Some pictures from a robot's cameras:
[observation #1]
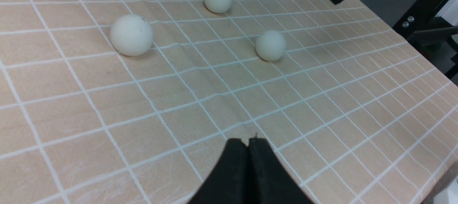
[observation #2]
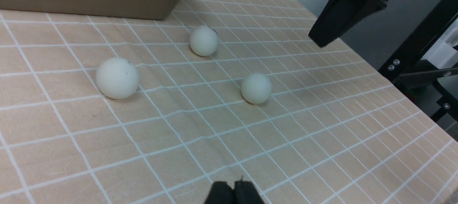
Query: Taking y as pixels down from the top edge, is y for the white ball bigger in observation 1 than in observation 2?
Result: no
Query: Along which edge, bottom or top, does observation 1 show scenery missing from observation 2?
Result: bottom
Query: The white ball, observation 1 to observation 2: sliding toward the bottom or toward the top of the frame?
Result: toward the bottom
